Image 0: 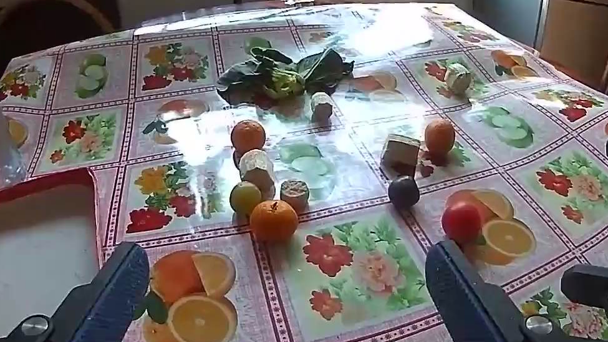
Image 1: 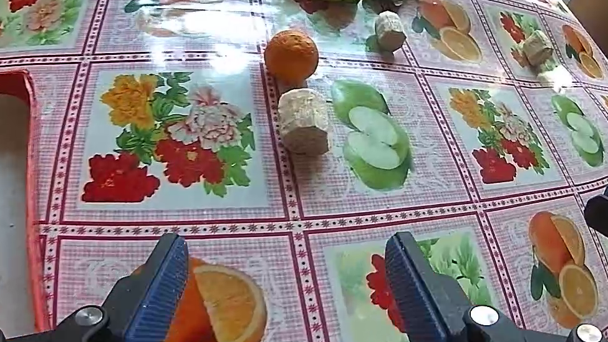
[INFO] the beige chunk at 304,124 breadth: 2.7 centimetres
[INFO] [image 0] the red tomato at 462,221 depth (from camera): 26.5 centimetres
